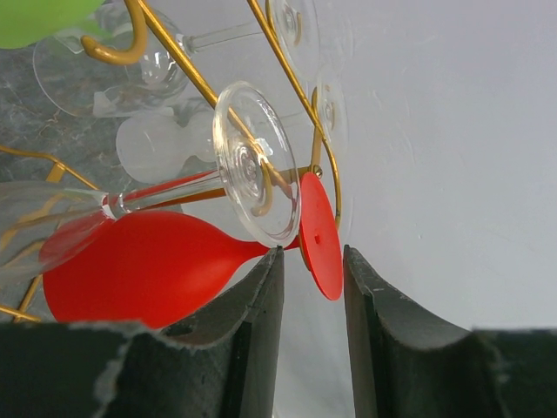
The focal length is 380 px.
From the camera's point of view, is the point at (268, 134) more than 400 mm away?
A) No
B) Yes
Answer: A
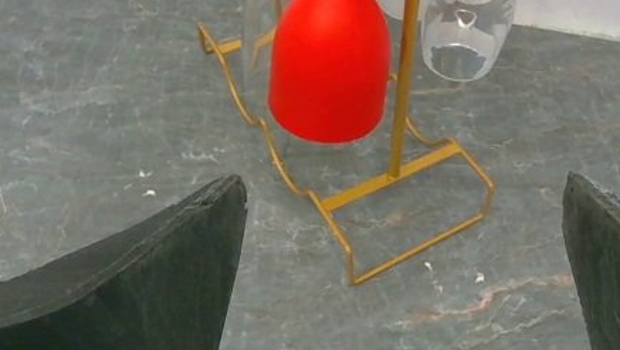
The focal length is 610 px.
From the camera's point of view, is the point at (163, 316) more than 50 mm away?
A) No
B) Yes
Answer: B
